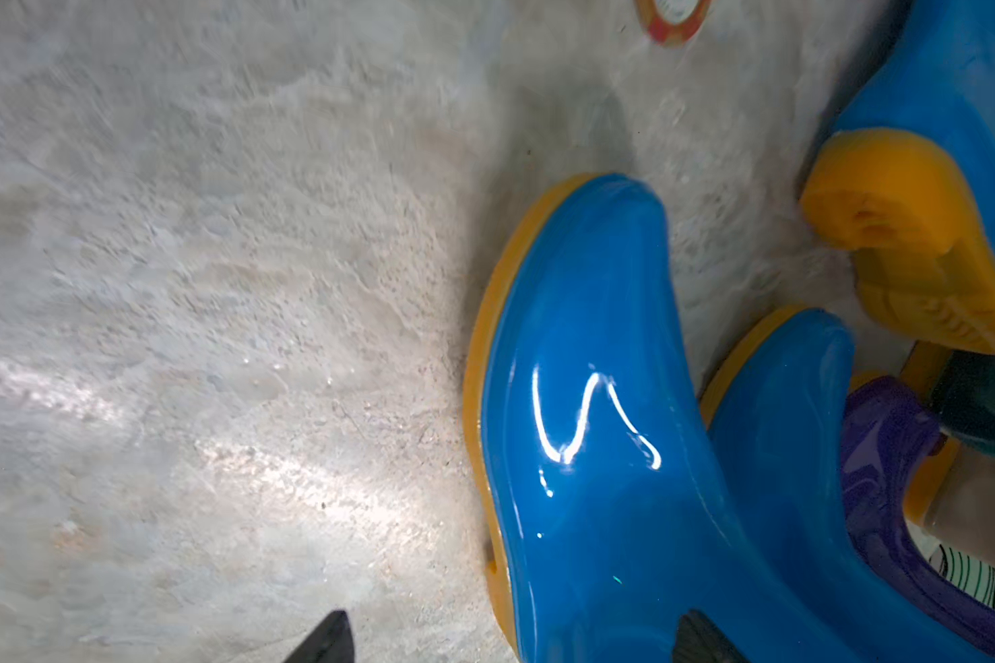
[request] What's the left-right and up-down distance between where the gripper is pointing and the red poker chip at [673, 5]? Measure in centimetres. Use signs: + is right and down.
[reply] 6.4, -12.8
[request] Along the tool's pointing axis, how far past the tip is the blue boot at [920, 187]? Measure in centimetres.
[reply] 15.9
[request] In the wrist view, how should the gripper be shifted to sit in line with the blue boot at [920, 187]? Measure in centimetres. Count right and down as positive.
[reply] 18.7, -6.4
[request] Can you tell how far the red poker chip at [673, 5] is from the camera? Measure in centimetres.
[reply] 18.2
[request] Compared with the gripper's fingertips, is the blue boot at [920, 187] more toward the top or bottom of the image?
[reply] top
